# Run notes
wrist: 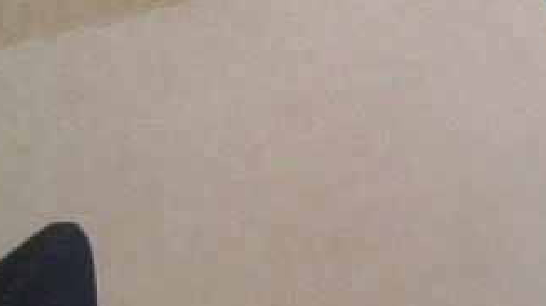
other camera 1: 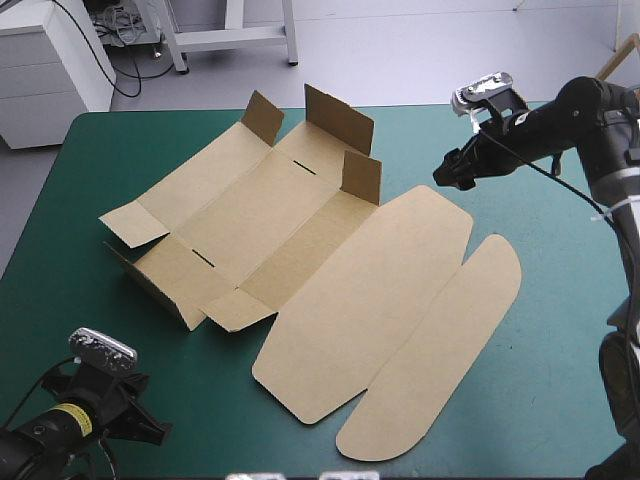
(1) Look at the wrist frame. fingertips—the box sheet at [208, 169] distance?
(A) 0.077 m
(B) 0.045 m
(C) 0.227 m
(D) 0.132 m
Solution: (C) 0.227 m
